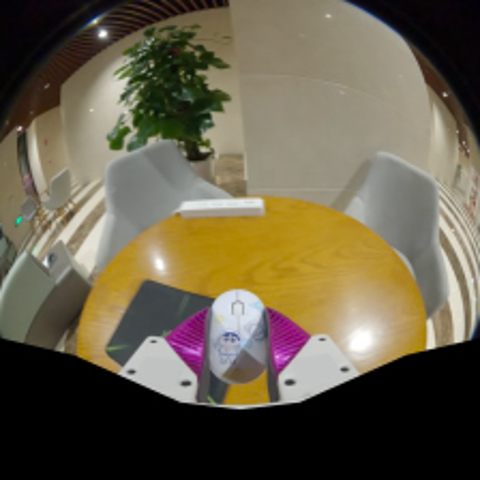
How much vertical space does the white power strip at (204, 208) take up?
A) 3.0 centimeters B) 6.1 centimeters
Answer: A) 3.0 centimeters
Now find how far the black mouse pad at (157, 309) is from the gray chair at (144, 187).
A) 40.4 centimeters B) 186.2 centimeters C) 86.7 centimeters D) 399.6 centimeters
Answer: C) 86.7 centimeters
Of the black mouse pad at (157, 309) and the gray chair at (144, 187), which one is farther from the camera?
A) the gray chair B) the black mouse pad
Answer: A) the gray chair
